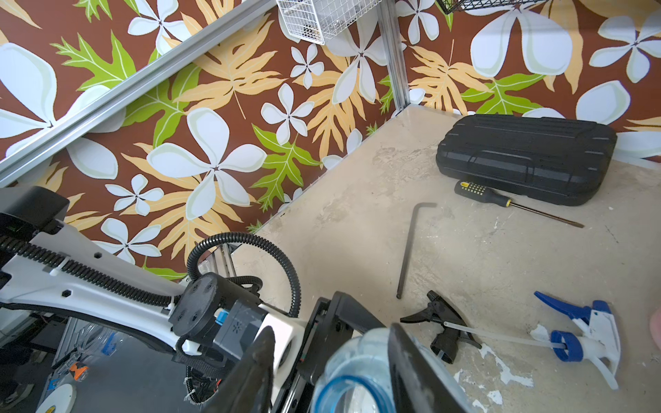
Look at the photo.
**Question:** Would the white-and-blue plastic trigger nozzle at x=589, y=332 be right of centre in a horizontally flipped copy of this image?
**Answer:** No

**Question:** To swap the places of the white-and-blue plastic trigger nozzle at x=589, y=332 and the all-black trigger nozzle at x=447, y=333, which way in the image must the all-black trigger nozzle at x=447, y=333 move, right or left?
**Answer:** Right

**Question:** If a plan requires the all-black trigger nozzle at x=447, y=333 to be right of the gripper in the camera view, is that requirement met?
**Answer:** Yes

